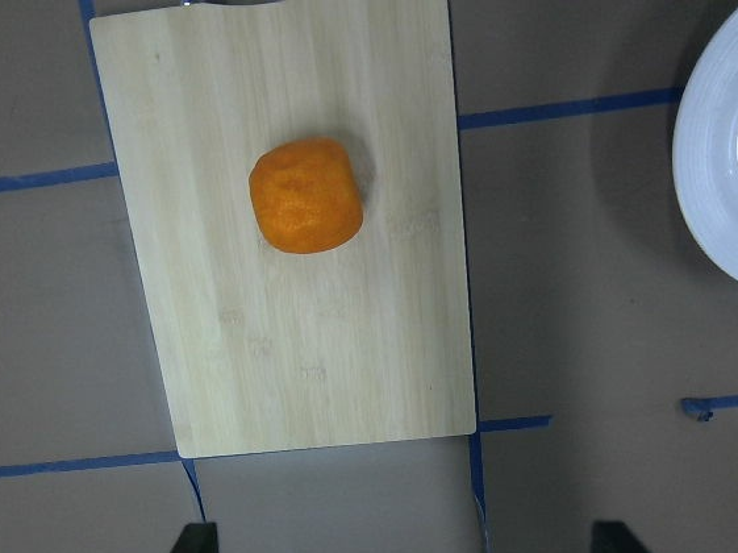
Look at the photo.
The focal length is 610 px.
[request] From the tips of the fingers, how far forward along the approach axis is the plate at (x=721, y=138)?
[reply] Estimated 10.6 in.
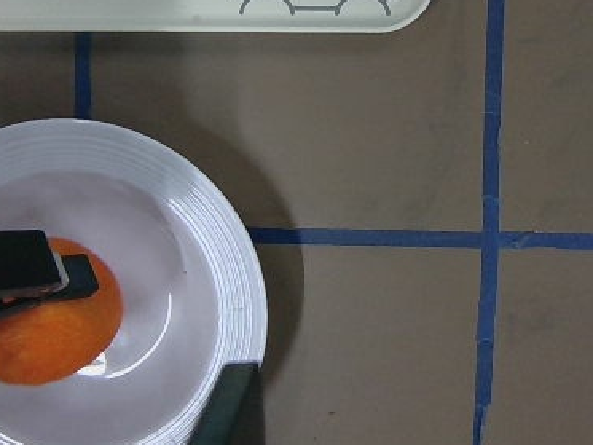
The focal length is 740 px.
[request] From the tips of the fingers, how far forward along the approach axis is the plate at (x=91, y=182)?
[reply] Estimated 10.3 in.
